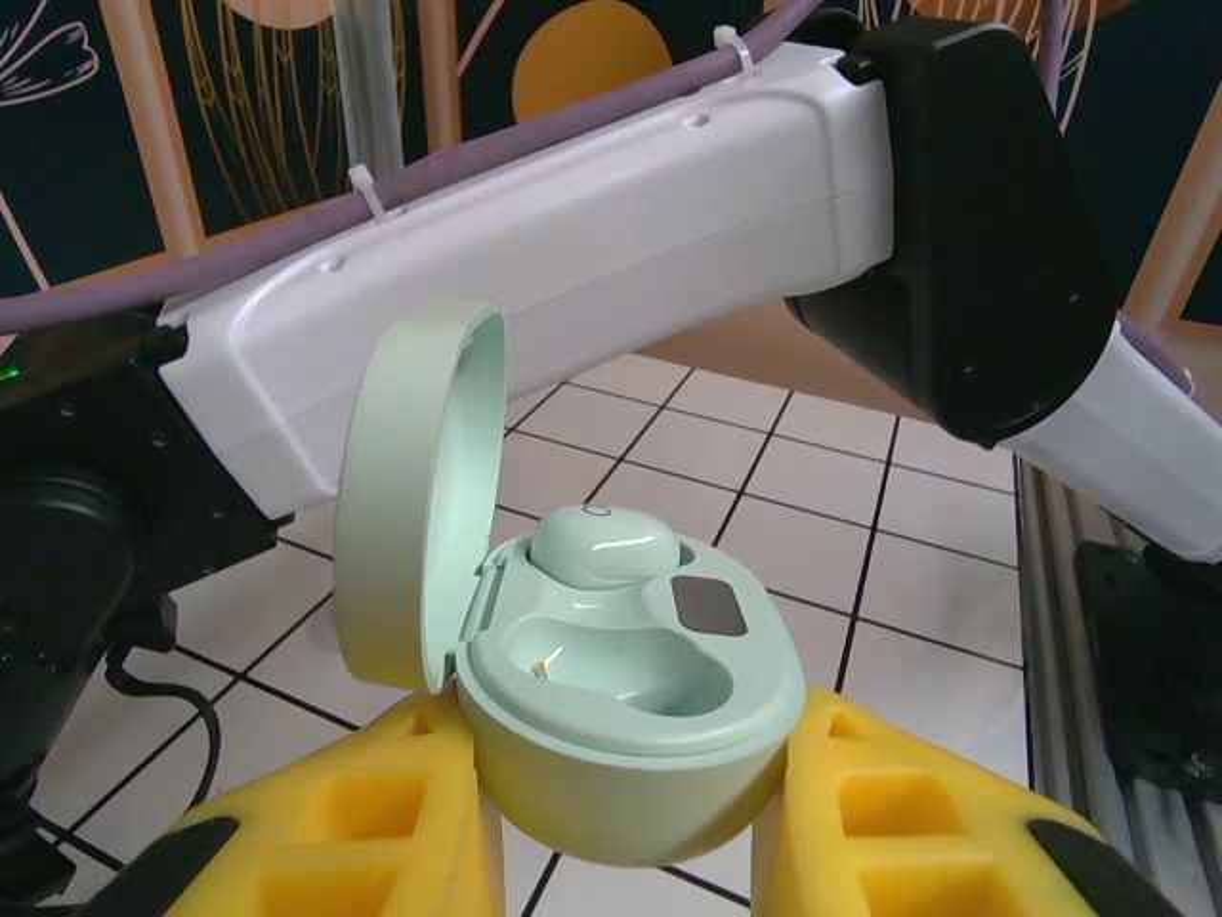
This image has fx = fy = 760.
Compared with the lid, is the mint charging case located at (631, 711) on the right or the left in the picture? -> Right
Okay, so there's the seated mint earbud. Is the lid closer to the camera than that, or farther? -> Closer
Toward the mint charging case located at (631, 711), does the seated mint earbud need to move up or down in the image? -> Down
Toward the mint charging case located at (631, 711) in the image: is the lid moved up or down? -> Down
